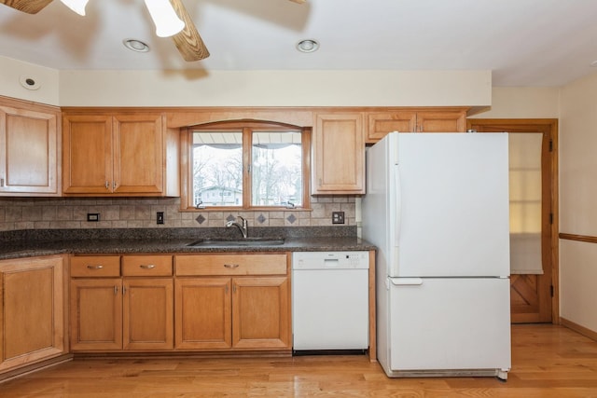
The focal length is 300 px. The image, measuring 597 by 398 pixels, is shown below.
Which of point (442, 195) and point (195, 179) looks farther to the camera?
point (195, 179)

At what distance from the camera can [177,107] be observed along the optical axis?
2541 millimetres

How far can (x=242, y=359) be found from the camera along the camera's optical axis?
7.64ft

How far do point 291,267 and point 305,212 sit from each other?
72cm

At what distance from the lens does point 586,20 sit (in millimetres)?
1859

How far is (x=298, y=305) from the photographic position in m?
2.29

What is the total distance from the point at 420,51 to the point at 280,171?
1.53 metres

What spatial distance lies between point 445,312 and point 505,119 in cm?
212

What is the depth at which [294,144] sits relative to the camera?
292 cm

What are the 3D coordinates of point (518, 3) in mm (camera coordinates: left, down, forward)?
(-1241, -1107, 1701)

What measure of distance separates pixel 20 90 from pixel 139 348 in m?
2.19

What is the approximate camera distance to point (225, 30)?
1965 mm

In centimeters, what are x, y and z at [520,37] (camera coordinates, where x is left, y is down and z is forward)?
(-152, -110, 205)

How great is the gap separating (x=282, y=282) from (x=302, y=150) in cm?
128

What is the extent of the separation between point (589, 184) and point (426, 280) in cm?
200

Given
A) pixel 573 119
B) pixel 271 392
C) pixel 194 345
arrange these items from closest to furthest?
pixel 271 392 → pixel 194 345 → pixel 573 119

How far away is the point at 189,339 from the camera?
7.48ft

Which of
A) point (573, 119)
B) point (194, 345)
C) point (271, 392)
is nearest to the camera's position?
point (271, 392)

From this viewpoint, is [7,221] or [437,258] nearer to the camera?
[437,258]

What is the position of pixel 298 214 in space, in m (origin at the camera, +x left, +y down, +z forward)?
(0.00, 0.15, 2.89)

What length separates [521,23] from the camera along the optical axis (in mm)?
1895

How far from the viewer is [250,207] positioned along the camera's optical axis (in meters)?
2.89
